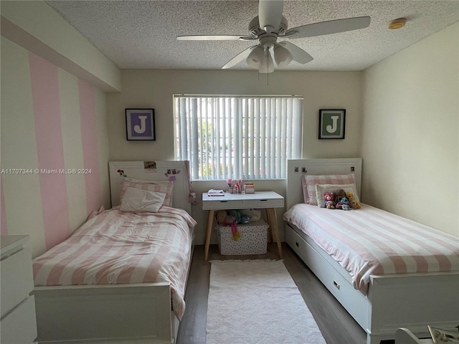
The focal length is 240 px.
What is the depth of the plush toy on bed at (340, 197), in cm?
291.4
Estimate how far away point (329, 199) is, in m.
2.877
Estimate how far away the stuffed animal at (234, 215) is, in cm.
313.7
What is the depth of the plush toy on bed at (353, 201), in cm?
284.4
